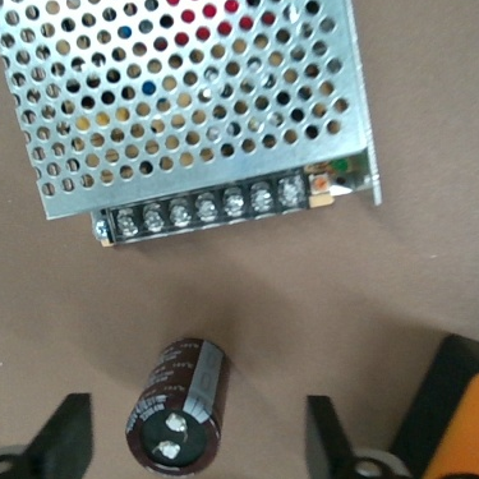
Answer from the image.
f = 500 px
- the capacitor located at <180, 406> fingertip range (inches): 1.1
